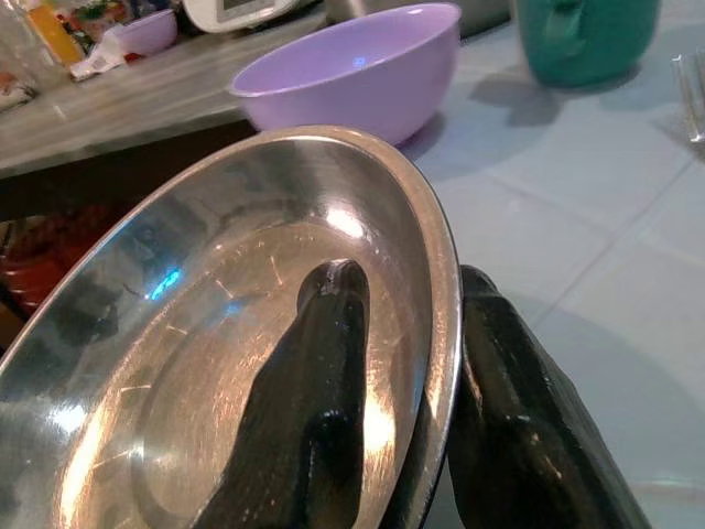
Question: Okay, how far behind pixel (465, 298) does pixel (179, 227) sit (cm)?
Answer: 10.5 centimeters

Question: From where this photo was taken, how far away is pixel (98, 468) (cm)?
Answer: 15.5 centimeters

Question: How long would a straight line from pixel (348, 256) to pixel (465, 298) be (cm)?
Answer: 7.6 centimeters

Question: From where this photo was taken, how far away is pixel (348, 256) (cm)?
Answer: 15.0 centimeters

Question: how far is it pixel (179, 227) to pixel (619, 224)
(Unit: cm)
Answer: 17.3 centimeters

Question: Report the depth value at pixel (619, 224). (Unit: cm)
Answer: 17.2 centimeters

Question: camera to pixel (253, 272) distance pls
(Unit: cm)
Answer: 17.7 centimeters

